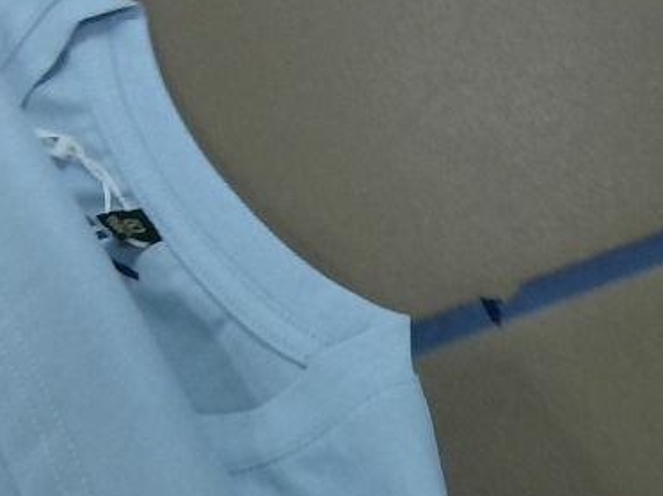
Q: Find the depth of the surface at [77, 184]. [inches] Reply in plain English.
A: Estimated at 10.7 inches.
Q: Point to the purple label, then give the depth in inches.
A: I don't see the purple label anywhere in the frame.
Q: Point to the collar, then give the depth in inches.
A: [224, 267], 9.6 inches
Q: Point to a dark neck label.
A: [127, 232]
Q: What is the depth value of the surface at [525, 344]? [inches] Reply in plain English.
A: The camera is 8.7 inches from the surface at [525, 344].
